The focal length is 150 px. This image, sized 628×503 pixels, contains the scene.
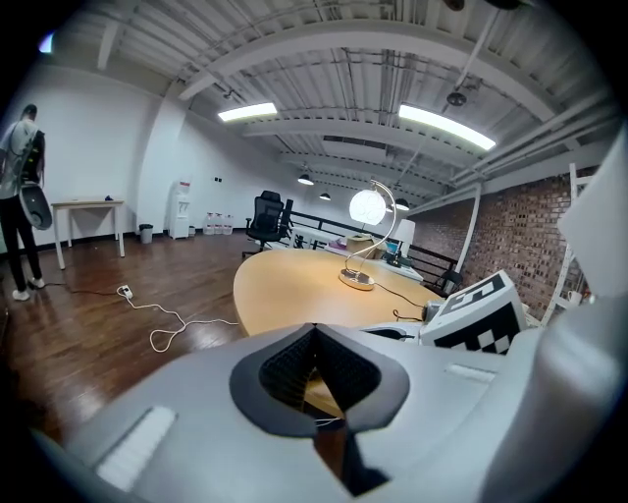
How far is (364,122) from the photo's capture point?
220.4 centimetres

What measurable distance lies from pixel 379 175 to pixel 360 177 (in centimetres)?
103.7

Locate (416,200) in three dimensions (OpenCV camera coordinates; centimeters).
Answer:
(372.2, -182.1, 460.2)

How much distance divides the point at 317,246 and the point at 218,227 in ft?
8.574

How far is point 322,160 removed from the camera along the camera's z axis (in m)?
4.336

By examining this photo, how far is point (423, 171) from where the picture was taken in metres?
2.949

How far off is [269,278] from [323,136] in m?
3.919

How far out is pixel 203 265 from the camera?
1.819 metres

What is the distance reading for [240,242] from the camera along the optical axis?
3397 mm

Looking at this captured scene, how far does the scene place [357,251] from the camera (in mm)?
1158

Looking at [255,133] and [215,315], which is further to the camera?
[255,133]

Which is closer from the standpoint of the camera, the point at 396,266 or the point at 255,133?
the point at 396,266

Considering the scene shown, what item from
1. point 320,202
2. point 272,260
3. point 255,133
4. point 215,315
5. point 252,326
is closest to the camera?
point 252,326

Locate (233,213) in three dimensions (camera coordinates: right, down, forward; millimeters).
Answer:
(-2353, -1091, 3944)

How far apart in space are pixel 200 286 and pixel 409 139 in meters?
3.861

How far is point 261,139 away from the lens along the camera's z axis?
3806 mm

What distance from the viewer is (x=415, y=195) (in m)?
4.574

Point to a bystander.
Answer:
(21,195)
